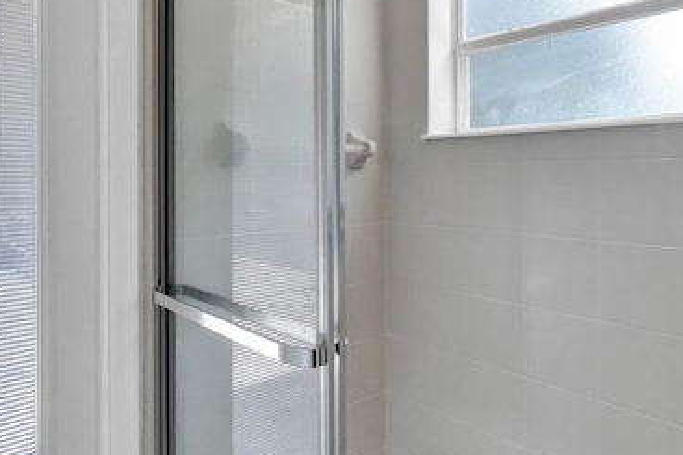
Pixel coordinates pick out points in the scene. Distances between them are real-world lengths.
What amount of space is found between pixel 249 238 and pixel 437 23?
1.06 m

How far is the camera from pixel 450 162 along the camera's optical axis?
1644 mm

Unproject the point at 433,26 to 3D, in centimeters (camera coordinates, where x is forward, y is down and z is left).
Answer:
(168, -63, -29)

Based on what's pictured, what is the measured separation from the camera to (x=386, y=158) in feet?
5.99

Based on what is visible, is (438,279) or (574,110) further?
(438,279)

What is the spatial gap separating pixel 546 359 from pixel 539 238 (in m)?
0.31

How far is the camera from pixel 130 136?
3.84 ft

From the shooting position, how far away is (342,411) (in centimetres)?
84

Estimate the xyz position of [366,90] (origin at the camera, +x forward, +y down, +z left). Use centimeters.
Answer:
(177, -45, -8)

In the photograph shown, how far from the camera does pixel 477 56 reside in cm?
168

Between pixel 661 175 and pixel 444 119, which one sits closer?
pixel 661 175

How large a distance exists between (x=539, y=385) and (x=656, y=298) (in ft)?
1.30

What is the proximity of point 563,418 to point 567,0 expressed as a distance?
1.08 meters

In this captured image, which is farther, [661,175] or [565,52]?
[565,52]

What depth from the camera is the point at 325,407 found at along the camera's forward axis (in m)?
0.84

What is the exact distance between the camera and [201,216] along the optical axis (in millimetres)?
1114

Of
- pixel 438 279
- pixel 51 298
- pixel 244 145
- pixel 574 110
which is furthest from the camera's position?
pixel 438 279

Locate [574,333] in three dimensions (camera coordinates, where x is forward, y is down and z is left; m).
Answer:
(1.39, 0.25, -0.57)

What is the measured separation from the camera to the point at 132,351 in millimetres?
1220

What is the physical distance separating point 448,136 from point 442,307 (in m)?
0.51

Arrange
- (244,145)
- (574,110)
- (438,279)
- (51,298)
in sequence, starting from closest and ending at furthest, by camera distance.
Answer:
1. (244,145)
2. (51,298)
3. (574,110)
4. (438,279)

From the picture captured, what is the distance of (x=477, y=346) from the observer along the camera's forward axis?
5.33 ft

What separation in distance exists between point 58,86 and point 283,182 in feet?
1.86
